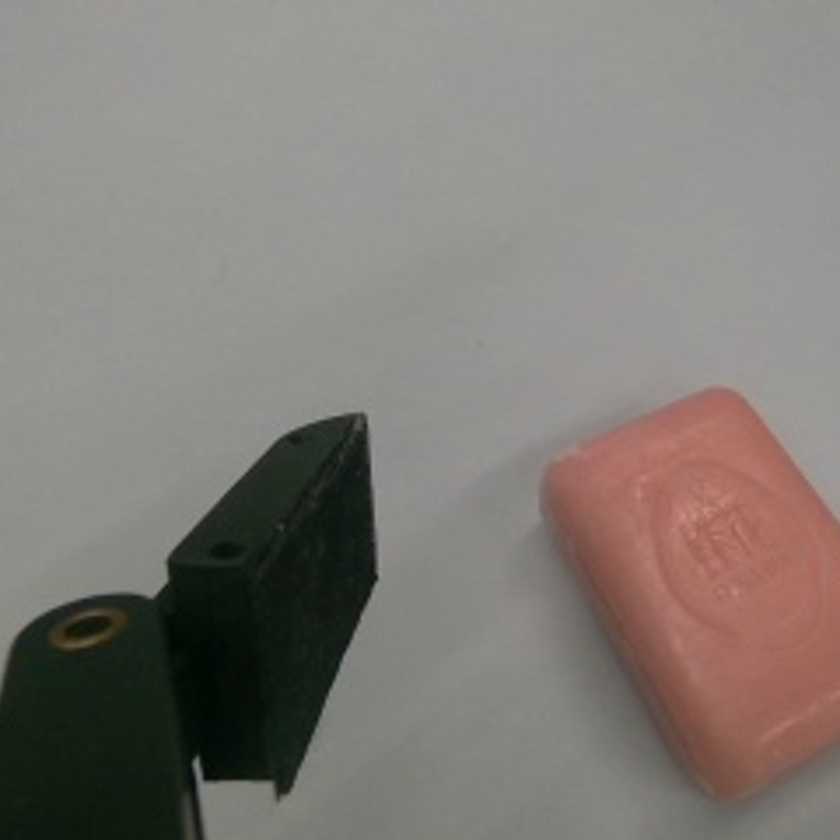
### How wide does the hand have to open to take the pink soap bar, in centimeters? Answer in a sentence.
Measured across, the pink soap bar comes to 5.3 cm.

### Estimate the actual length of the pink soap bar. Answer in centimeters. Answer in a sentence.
In the real world, the longest dimension of the pink soap bar is about 7.4 cm.

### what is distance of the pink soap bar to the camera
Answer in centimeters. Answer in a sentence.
From where the picture was taken, the pink soap bar is about 15.8 cm away.

